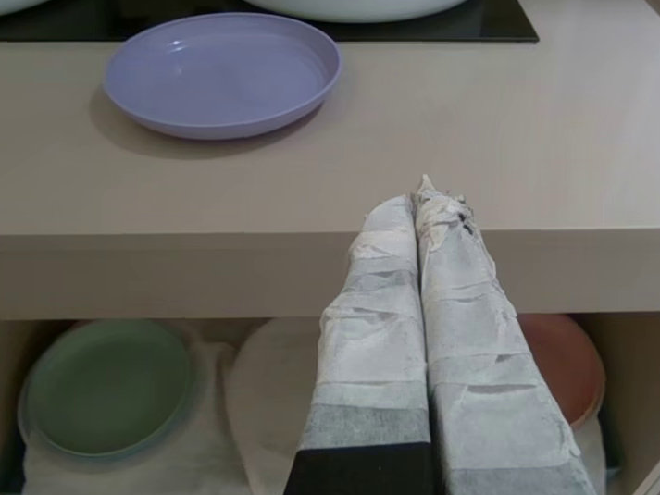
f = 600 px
camera-to-point <124, 439> distance (centimetres) = 74
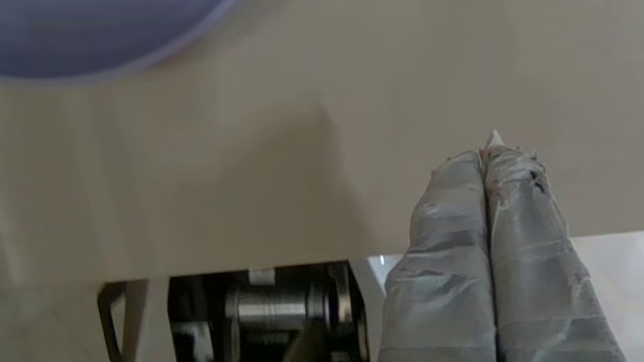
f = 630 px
camera-to-point <224, 253> distance (centimetres) = 25
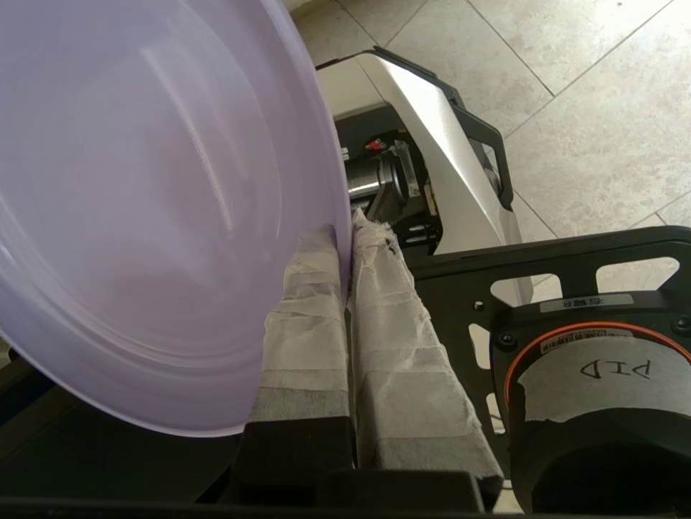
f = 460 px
camera-to-point <17, 244> distance (centimetres) = 20
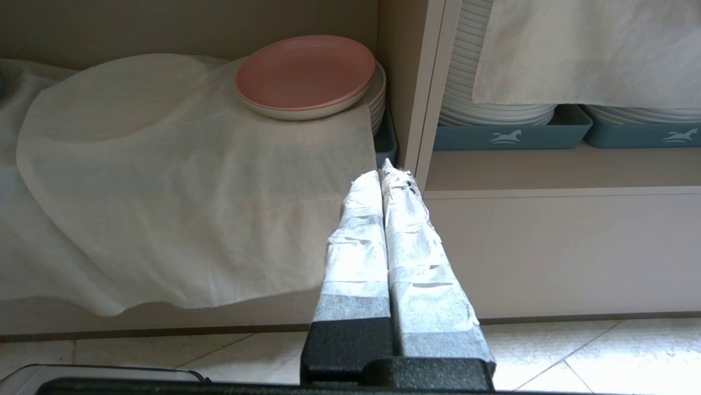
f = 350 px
camera-to-point <88, 280> distance (centimetres) = 52
